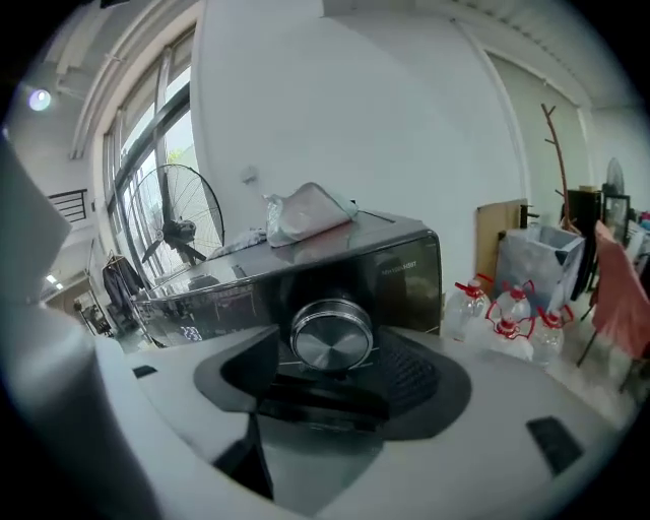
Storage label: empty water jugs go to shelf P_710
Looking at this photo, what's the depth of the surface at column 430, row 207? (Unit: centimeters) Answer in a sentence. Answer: Measured from the camera, the surface at column 430, row 207 is 91.9 cm away.
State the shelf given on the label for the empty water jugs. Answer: Shelf P_710
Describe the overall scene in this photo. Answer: A wide, round-edged view shows a bright room with white walls and tall windows on the left. A dark, glossy appliance with a large metallic knob fills the middle, with the gripper in front of it. A fan stands near the windows, and clear plastic jugs, a bin and a pinkish covered chair are on the right.
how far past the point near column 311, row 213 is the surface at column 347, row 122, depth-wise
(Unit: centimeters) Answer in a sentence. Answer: Seen from the camera, the surface at column 347, row 122 lies further off than the point near column 311, row 213 by about 53.5 cm.
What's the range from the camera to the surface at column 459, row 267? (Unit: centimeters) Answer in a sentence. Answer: The image puts the surface at column 459, row 267 at a depth of 102.1 cm.
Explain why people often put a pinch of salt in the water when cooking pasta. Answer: The salt seasons the pasta as it absorbs water during cooking.
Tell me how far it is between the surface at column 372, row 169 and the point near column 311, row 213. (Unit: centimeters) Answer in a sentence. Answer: The distance of the surface at column 372, row 169 from the point near column 311, row 213 is about 85.3 cm.
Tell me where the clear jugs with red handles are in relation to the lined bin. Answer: They are on the floor next to the bin, in front of it.
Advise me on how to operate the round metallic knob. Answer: Grip it gently around its rim and turn it slowly without forcing it.
